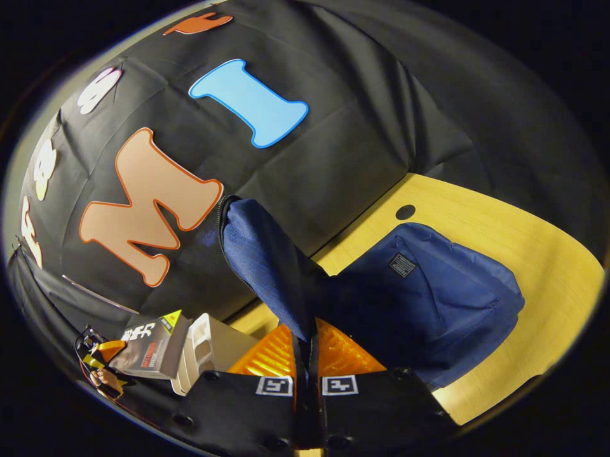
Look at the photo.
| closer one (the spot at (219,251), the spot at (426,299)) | The spot at (426,299). |
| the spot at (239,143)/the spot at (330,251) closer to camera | The spot at (239,143). |
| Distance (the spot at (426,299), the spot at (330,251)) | 297 mm. |
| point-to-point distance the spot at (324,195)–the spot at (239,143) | 216 mm. |
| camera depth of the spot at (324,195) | 432 mm. |
